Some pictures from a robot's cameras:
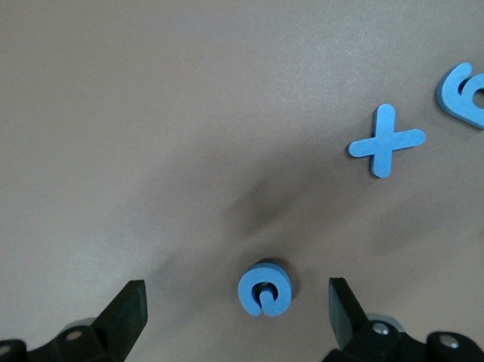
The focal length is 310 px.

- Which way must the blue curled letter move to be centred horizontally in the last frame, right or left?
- Left
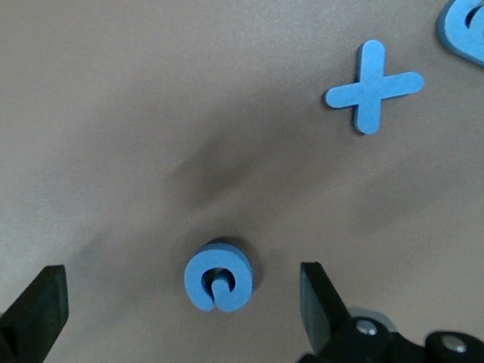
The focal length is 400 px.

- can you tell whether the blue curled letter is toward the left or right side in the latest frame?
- Right
